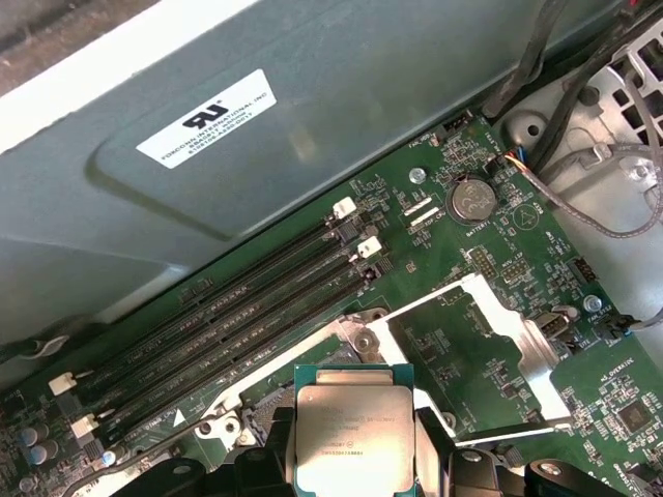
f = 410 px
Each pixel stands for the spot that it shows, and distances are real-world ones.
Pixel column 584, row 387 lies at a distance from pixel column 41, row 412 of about 9.9 inches.
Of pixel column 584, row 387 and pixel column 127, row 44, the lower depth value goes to pixel column 127, row 44.
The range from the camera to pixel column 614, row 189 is 8.3 inches.
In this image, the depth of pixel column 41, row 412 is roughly 7.4 inches.
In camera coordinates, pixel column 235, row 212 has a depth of 6.1 inches.
